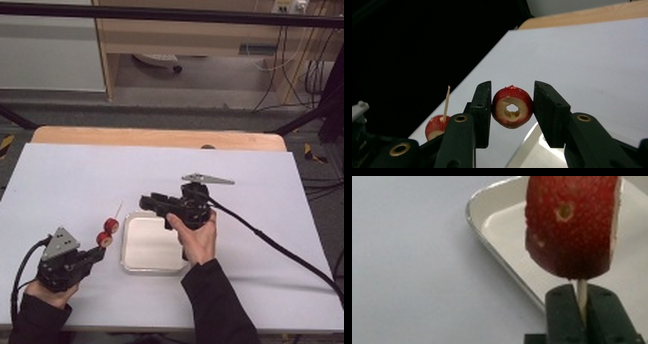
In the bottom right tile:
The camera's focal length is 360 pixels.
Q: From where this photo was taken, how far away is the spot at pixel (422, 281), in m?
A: 0.213 meters
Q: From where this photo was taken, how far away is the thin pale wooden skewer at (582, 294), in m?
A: 0.094 meters
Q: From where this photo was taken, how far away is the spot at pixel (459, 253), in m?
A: 0.229 meters
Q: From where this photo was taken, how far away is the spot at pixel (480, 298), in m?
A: 0.205 meters
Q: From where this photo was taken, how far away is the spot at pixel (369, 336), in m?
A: 0.188 meters
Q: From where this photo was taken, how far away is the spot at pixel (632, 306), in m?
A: 0.201 meters
